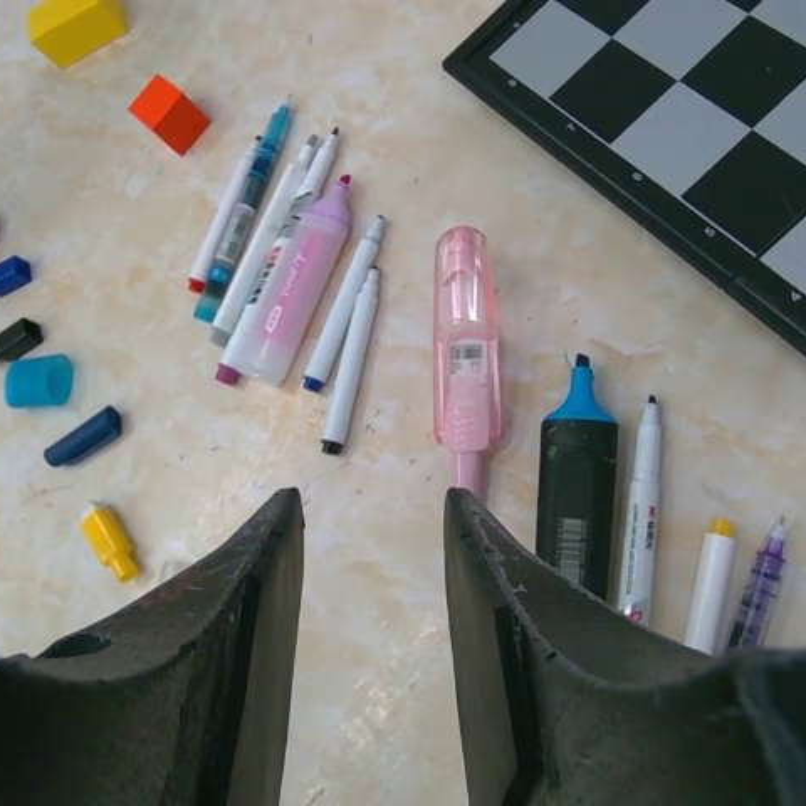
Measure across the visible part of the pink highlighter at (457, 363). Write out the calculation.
Physical span ≈ 2.4 cm
Endpoints: (435, 363), (497, 363)
Apparent span = 497 − 435 = 62 px
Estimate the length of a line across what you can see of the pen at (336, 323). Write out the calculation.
Physical span ≈ 8.4 cm
Endpoints: (309, 391), (380, 216)
Apparent span = √((380 − 309)² + (391 − 216)²) = 189 px
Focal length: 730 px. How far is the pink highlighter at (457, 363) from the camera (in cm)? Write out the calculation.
Depth = focal length × physical span / apparent span = 730 × 2.4 / 62 = 28.3 cm
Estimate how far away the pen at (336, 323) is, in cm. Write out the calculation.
Depth = focal length × physical span / apparent span = 730 × 8.4 / 189 = 32.4 cm
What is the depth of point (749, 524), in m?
0.248
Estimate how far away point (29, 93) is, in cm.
44.4
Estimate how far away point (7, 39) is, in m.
0.467
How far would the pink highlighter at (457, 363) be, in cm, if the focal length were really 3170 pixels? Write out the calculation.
Depth = focal length × physical span / apparent span = 3170 × 2.4 / 62 = 122.7 cm
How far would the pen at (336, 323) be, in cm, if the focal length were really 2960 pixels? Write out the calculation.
Depth = focal length × physical span / apparent span = 2960 × 8.4 / 189 = 131.6 cm
